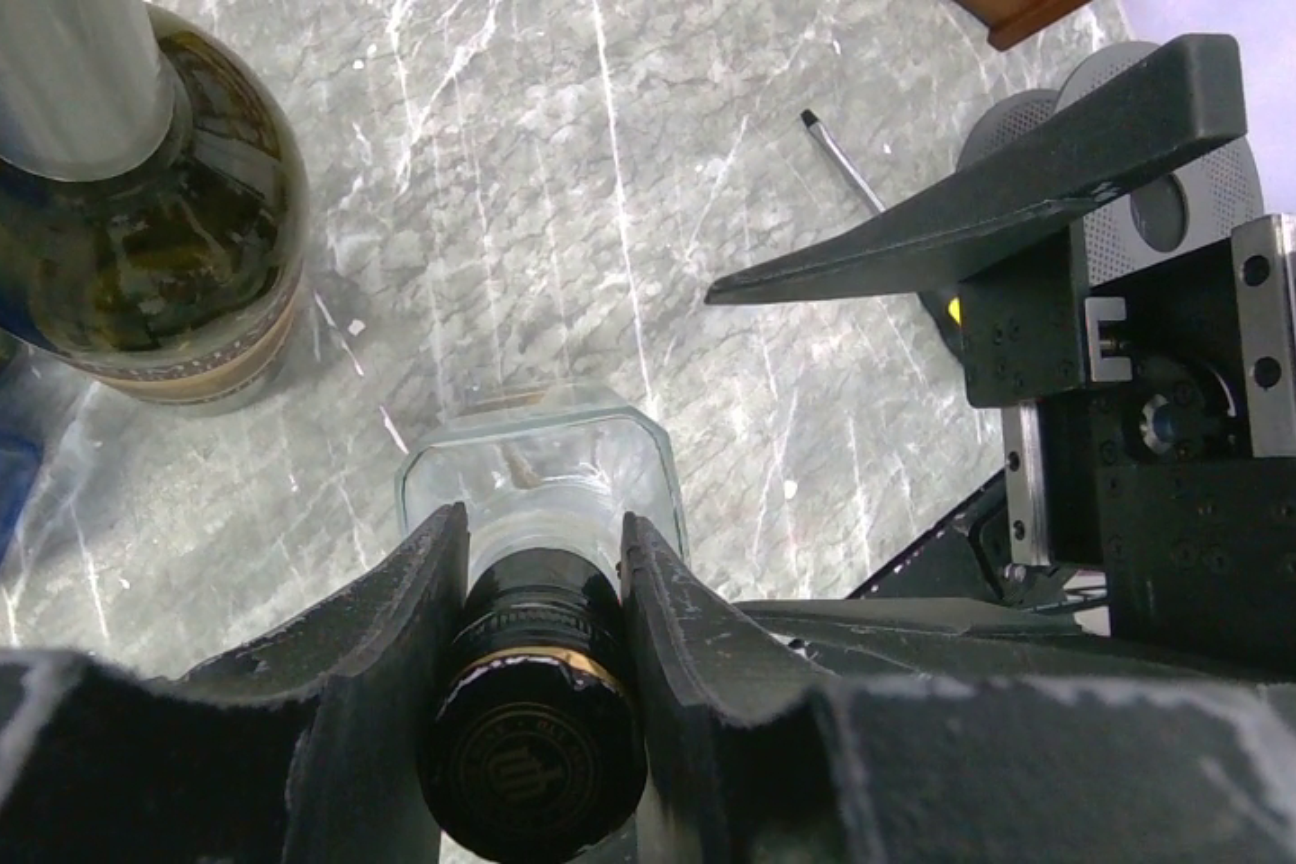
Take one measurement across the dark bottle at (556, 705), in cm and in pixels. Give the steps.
Actual size ≈ 2.2 cm
Edges: (438, 705), (632, 705)
Apparent size = 632 − 438 = 194 px
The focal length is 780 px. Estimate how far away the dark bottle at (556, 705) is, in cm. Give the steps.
Depth = focal length × actual size ÷ apparent size = 780 × 2.2 ÷ 194 = 8.8 cm
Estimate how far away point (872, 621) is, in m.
0.199
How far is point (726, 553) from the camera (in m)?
0.416
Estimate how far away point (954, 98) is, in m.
0.491
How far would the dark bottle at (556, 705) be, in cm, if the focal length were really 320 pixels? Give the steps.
Depth = focal length × actual size ÷ apparent size = 320 × 2.2 ÷ 194 = 3.6 cm
